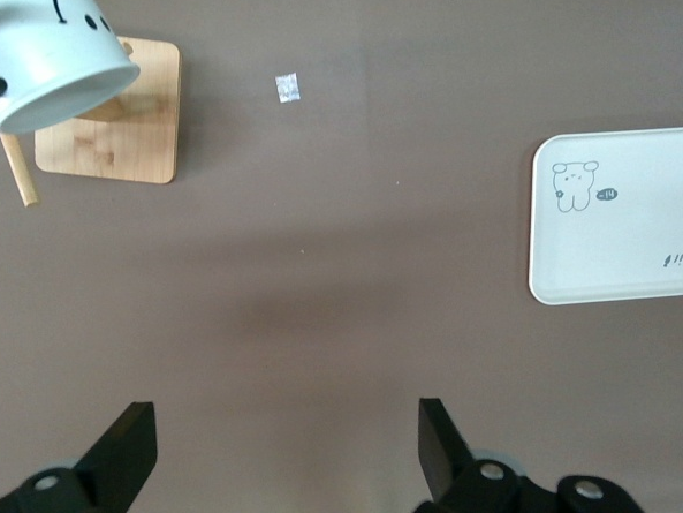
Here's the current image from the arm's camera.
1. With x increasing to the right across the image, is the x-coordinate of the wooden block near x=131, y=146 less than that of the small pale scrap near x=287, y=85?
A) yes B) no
A)
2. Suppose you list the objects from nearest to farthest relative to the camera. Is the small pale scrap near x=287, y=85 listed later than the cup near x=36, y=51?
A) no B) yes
B)
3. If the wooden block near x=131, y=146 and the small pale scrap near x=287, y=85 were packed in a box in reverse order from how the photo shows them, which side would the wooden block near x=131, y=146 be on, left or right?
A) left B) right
B)
